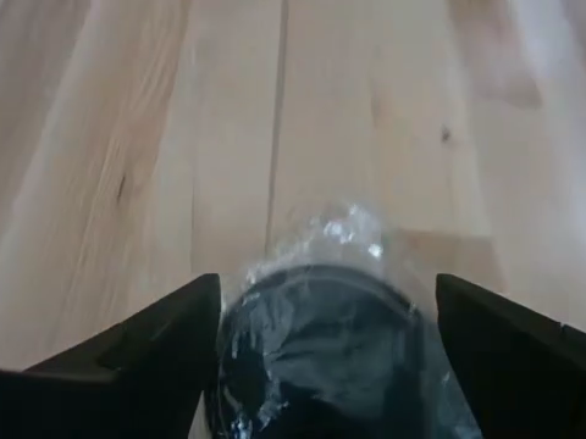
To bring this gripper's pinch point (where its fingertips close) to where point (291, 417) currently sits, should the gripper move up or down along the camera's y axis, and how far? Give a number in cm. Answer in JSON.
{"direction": "down", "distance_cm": 3.7}

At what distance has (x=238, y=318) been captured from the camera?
0.124 meters

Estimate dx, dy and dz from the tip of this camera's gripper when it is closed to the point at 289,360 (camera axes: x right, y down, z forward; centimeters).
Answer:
(-1.2, 2.2, 0.9)

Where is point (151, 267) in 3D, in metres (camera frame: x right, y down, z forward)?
(-0.048, 0.016, 0.134)

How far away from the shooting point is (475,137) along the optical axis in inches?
7.07

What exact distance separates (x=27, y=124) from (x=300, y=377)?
136mm

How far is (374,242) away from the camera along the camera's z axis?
0.150m

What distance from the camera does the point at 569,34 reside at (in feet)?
0.730

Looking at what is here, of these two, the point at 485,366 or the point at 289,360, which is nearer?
the point at 485,366

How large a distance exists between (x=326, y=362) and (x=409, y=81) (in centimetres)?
13.7

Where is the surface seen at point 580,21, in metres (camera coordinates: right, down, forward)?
(0.169, -0.117, 0.230)

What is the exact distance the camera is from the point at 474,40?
0.208 meters

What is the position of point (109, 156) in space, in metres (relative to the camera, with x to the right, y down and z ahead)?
(-0.069, -0.024, 0.149)

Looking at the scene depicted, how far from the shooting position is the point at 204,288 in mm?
93

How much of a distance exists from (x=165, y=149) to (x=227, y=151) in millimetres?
24

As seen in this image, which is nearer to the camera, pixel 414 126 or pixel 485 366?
pixel 485 366

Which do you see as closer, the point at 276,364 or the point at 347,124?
the point at 276,364

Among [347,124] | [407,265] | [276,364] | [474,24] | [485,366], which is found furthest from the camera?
[474,24]

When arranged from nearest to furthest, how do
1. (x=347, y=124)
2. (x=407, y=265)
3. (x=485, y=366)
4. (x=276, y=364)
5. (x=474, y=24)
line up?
(x=485, y=366) → (x=276, y=364) → (x=407, y=265) → (x=347, y=124) → (x=474, y=24)

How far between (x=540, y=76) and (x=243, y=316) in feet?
0.642

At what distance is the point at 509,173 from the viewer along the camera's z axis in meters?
0.173

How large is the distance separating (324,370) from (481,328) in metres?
0.052

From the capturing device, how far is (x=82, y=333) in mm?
122

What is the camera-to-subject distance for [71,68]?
0.163 metres

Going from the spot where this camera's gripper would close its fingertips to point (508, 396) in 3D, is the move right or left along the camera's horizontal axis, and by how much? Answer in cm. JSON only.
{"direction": "right", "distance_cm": 3.0}

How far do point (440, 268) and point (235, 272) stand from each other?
0.077 metres

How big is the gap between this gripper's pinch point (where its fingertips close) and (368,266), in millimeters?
40
